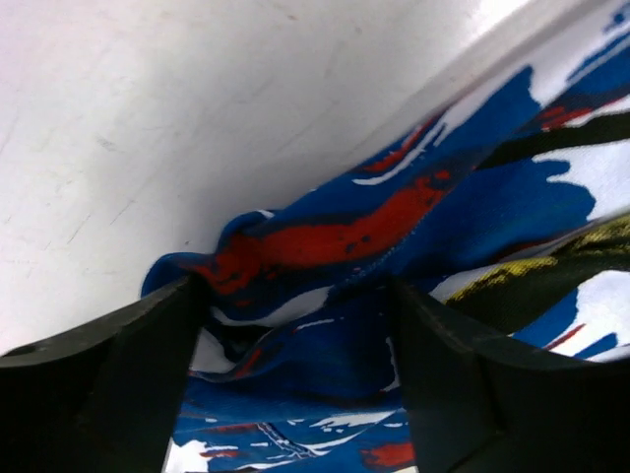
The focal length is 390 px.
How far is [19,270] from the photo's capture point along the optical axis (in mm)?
202

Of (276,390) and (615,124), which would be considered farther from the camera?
(276,390)

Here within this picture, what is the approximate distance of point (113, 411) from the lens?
85 mm

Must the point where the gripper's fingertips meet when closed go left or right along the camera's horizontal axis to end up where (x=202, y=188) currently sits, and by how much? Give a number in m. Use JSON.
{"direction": "left", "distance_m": 0.035}

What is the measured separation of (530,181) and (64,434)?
133mm

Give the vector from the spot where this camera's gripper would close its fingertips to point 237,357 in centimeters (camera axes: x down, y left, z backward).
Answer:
(3.0, 2.3, -0.6)

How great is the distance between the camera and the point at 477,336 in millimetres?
85

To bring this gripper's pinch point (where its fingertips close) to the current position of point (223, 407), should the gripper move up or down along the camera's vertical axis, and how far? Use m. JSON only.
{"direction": "down", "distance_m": 0.050}

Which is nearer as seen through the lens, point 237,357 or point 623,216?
point 623,216

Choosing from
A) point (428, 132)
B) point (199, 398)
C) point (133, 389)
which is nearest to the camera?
point (133, 389)

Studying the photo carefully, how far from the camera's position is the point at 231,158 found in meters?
0.14

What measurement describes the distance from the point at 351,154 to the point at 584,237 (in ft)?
0.27

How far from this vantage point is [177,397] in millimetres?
126

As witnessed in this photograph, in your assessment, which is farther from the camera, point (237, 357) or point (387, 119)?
point (237, 357)

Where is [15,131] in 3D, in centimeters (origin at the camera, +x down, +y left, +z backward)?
(-4.1, 10.9, -14.3)

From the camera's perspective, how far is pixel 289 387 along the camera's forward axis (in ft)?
0.50

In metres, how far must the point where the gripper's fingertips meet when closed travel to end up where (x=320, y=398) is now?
0.05

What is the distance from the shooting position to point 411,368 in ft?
0.39

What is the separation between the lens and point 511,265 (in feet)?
0.42

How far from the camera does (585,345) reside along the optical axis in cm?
13.8

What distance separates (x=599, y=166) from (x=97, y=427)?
0.485 feet

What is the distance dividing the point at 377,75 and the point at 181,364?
111 millimetres

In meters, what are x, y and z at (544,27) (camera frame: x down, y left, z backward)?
(-0.055, -0.061, -0.099)

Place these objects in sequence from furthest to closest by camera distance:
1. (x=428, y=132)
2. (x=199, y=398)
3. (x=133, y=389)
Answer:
1. (x=199, y=398)
2. (x=428, y=132)
3. (x=133, y=389)

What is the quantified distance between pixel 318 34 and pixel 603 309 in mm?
128

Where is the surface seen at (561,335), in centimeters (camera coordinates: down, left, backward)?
(3.3, -8.9, -13.4)
